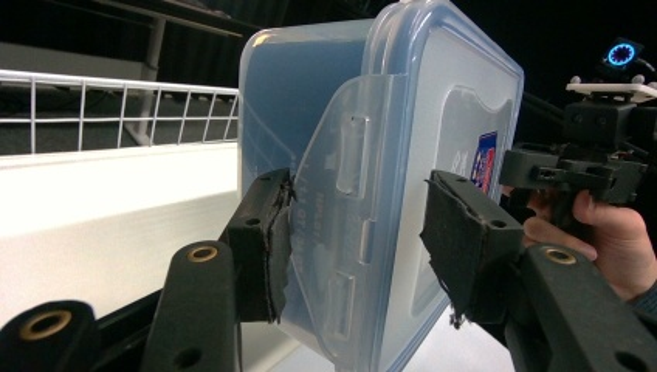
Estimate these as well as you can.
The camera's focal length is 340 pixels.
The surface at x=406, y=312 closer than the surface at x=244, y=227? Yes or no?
no
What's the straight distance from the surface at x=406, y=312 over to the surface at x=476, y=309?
approx. 6.8 cm
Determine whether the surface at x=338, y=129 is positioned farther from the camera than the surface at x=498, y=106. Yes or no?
no
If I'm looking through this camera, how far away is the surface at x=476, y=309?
approx. 8.1 cm
